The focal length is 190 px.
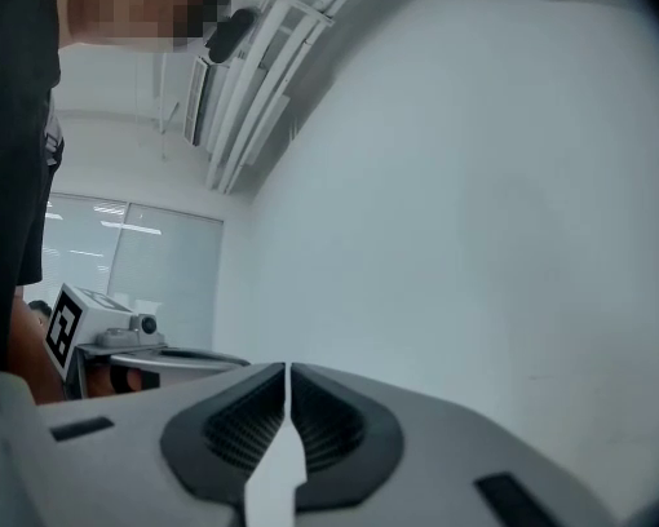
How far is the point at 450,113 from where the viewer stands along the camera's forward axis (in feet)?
1.597

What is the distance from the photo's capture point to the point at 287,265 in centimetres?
120.8

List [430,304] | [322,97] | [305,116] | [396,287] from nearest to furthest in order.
[430,304], [396,287], [322,97], [305,116]

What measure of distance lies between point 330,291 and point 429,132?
701mm

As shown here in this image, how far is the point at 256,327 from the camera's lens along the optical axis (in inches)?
59.43

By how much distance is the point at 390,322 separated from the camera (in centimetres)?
58.9

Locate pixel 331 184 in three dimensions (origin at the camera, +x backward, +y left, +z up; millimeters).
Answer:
(-950, -16, 400)

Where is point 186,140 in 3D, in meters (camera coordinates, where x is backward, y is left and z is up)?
(-1.422, 1.350, 1.238)

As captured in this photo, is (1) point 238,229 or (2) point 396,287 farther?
(1) point 238,229

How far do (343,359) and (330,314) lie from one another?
0.195 m

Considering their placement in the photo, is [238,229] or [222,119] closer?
[222,119]

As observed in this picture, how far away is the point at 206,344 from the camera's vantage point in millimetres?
1586

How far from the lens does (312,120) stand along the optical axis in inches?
48.85

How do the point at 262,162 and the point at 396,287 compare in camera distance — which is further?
the point at 262,162

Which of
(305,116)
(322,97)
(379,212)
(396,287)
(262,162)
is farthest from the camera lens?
(262,162)

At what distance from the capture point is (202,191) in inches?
73.39

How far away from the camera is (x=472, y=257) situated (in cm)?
44.0

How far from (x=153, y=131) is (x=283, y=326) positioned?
276.7cm

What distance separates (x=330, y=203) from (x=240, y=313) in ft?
4.983

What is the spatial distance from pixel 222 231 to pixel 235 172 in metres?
0.660

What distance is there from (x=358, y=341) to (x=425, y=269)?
339 millimetres

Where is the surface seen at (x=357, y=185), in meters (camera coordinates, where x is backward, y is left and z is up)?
(-0.797, -0.121, 0.327)

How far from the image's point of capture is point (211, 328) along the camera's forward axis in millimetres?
1652
